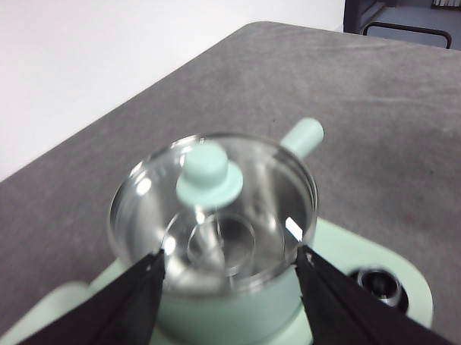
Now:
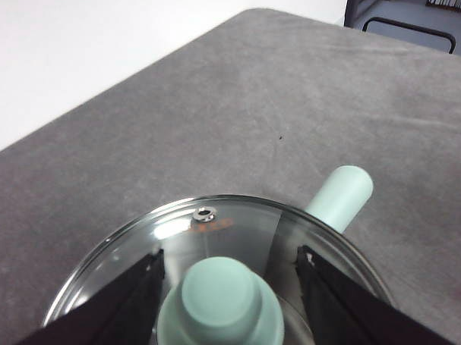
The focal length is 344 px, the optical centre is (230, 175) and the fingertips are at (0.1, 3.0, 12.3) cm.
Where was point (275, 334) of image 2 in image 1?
[237, 183]
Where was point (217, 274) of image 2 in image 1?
[205, 154]
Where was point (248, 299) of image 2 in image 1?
[221, 164]
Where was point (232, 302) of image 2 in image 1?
[213, 165]
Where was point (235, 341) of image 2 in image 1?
[215, 182]
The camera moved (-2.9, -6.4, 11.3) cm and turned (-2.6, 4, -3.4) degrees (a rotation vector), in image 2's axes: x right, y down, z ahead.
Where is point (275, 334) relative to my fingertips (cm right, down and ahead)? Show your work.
Same point in image 1: (237, 183)
Lens distortion: small
Corrected for the turn = (237, 183) rotated by (2.6, -4, 3.4) degrees = (213, 167)
Disparity in y = 167 - 334 = -167 px
Pixels from centre = 167 - 175 = -8 px
Depth = (focal length * move down - pixels from centre * move ahead) / disparity = (344 * (-6.4) - (-8) * 11.3) / (-167) = (-2201.6 - (-90.4)) / (-167) = -2111.2 / (-167) = 12.6 cm
Right of the camera = (x - centre x) * depth / focal length = (275 - 230) * 12.6 / 344 = 1.6 cm
Down from the camera = (y - centre y) * depth / focal length = (334 - 175) * 12.6 / 344 = 5.8 cm
Offset = (right, down, depth) - fingertips = (1.6, 5.8, 12.6) - (0.1, 3.0, 12.3) = (1.5, 2.8, 0.3) cm
Would the fingertips close on that exact spot? no
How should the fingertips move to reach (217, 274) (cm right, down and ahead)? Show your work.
Same point in image 1: (205, 154)
Lens distortion: small
Corrected for the turn = (205, 154) rotated by (2.6, -4, 3.4) degrees = (182, 136)
Disparity in y = 136 - 274 = -138 px
Pixels from centre = 136 - 175 = -39 px
Depth = (focal length * move down - pixels from centre * move ahead) / disparity = (344 * (-6.4) - (-39) * 11.3) / (-138) = (-2201.6 - (-440.7)) / (-138) = -1760.9 / (-138) = 12.8 cm
Right of the camera = (x - centre x) * depth / focal length = (217 - 230) * 12.8 / 344 = -0.5 cm
Down from the camera = (y - centre y) * depth / focal length = (274 - 175) * 12.8 / 344 = 3.7 cm
Offset = (right, down, depth) - fingertips = (-0.5, 3.7, 12.8) - (0.1, 3.0, 12.3) = (-0.6, 0.7, 0.5) cm
Would the fingertips close on that exact spot? yes
